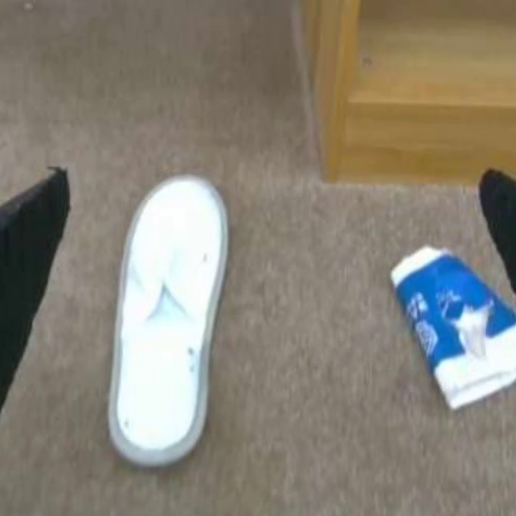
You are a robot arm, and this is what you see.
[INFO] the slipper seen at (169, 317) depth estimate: 470 mm
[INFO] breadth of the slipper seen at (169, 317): 92 mm
